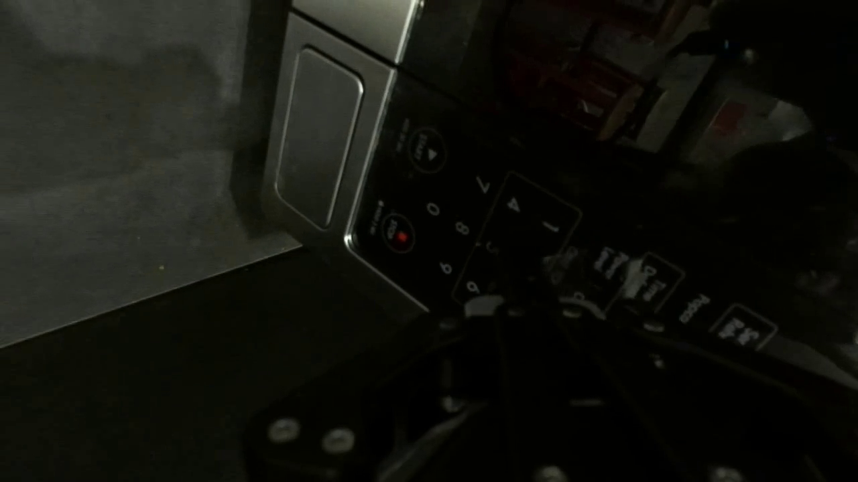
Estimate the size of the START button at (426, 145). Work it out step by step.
True span ≈ 1.7 cm
Edge pixels: (423, 128), (431, 173)
Span in the image = sqrt((431 - 423)^2 + (173 - 128)^2) = 46 px
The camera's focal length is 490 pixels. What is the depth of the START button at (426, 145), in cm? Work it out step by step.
Depth = focal length * true span / span in the image = 490 * 1.7 / 46 = 18.1 cm
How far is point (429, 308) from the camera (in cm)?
20.3
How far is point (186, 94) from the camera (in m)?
0.21
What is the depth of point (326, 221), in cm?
22.7
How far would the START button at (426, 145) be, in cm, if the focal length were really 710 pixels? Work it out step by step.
Depth = focal length * true span / span in the image = 710 * 1.7 / 46 = 26.2 cm
